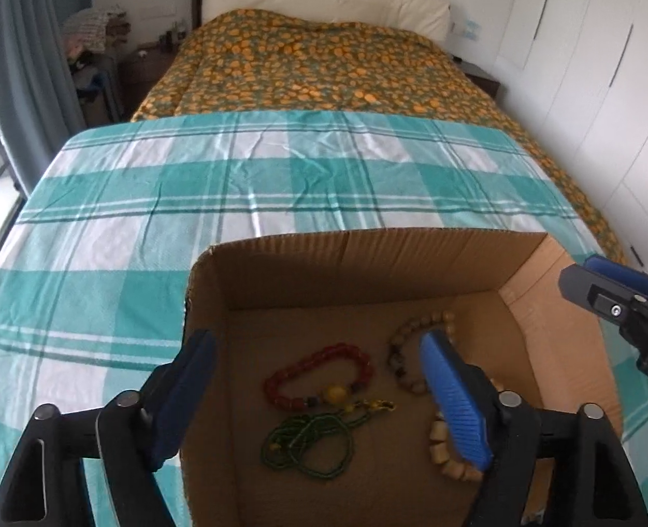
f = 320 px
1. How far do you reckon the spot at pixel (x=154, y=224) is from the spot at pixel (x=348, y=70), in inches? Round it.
57
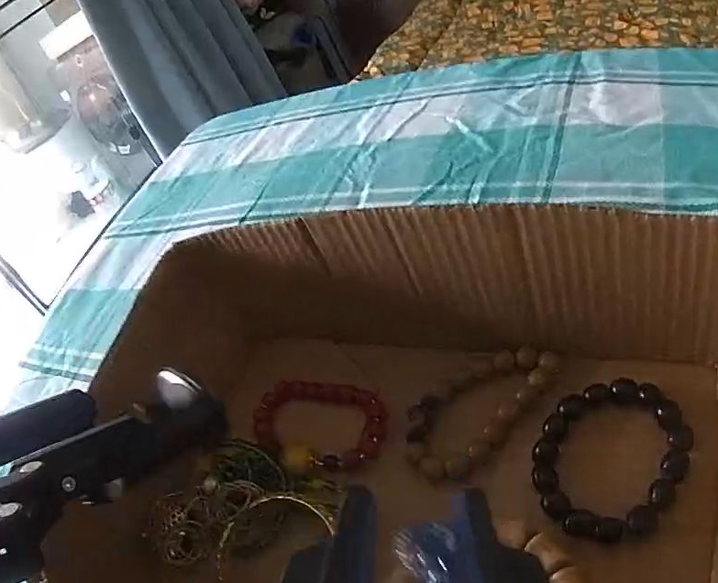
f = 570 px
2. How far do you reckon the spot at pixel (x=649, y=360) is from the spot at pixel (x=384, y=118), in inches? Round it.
14
